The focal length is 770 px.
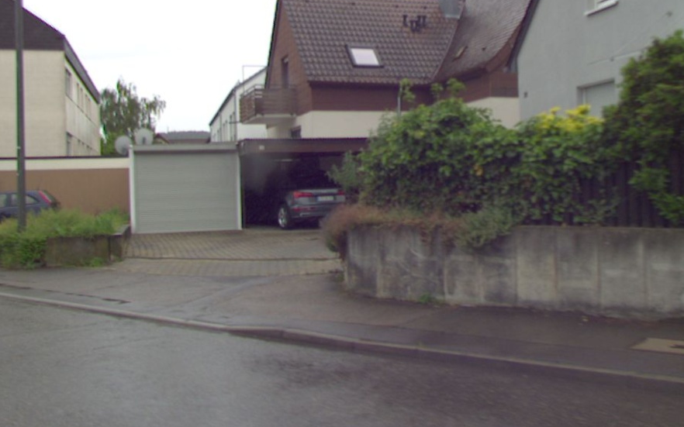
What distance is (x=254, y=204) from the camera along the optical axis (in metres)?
24.4

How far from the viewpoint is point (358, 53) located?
29546 mm

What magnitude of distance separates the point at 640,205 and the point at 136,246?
41.1 ft

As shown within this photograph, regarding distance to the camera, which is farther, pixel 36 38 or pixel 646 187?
pixel 36 38

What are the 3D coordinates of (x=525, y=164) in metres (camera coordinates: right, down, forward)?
(2.07, -0.53, 8.59)

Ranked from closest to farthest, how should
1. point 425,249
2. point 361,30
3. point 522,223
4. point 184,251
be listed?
point 522,223 → point 425,249 → point 184,251 → point 361,30

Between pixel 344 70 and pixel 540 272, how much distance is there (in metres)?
18.8

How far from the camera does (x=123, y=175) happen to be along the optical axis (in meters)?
26.2

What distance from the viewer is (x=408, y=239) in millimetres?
9679

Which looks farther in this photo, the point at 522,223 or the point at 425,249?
the point at 425,249

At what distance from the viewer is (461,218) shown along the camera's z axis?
910cm

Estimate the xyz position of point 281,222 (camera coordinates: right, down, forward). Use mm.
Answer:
(-1648, 230, 21767)

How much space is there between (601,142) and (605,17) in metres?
6.93

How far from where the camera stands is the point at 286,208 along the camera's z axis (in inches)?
853

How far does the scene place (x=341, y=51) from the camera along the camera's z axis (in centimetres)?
2726

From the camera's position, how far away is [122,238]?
1600 cm

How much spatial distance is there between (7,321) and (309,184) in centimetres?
854

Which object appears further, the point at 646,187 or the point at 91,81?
the point at 91,81

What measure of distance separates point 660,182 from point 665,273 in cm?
89

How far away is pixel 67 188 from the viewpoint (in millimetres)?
25774

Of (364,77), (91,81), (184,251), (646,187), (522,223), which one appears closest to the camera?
(646,187)

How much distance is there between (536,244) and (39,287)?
828 centimetres

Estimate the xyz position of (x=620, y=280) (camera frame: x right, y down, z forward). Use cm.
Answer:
(290, 68, 798)
